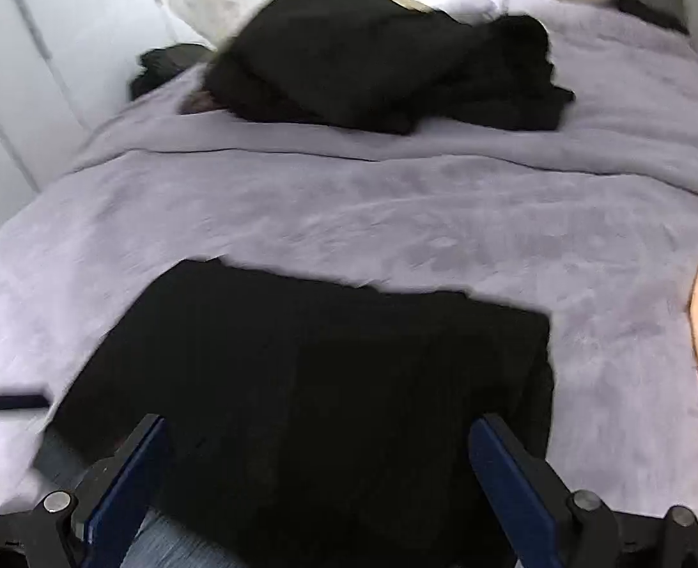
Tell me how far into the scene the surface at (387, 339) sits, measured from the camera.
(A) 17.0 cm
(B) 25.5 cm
(A) 17.0 cm
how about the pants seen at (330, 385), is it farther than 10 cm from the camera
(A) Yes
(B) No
(A) Yes
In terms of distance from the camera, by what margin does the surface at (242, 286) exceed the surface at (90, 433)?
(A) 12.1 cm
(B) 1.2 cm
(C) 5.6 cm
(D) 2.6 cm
(C) 5.6 cm
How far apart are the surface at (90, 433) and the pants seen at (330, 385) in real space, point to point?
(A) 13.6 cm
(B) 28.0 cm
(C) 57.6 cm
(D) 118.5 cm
(A) 13.6 cm
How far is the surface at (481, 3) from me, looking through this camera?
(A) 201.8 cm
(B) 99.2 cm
(B) 99.2 cm
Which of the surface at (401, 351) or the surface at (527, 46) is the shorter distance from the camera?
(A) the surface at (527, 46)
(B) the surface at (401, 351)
(B) the surface at (401, 351)
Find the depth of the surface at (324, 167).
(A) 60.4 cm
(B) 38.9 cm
(B) 38.9 cm
